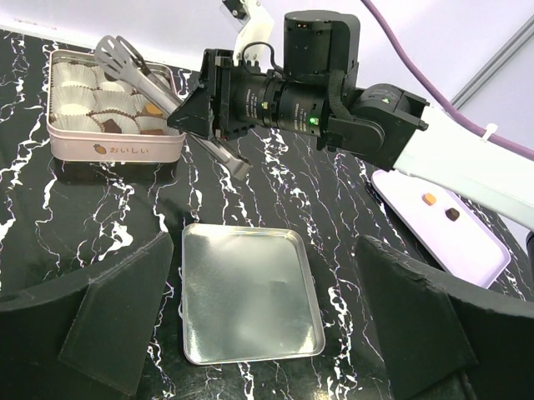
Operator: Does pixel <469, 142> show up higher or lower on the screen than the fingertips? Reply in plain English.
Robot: In the image, pixel <469, 142> appears higher than the fingertips.
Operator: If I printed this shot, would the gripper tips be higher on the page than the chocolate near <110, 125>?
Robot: No.
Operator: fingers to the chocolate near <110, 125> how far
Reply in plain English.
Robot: About 16.9 in.
